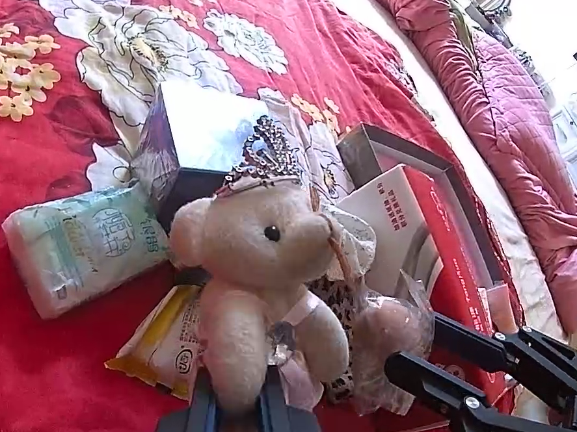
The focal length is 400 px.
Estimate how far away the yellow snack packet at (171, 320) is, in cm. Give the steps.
Physical size ≈ 5.5 cm
Edges: (146, 383), (187, 283)
Apparent size = √((187 − 146)² + (383 − 283)²) = 108 px
Distance from the camera = focal length × physical size / apparent size = 400 × 5.5 / 108 = 20.4 cm
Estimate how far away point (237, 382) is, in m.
0.106
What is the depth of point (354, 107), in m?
0.457
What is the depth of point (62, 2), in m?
0.271
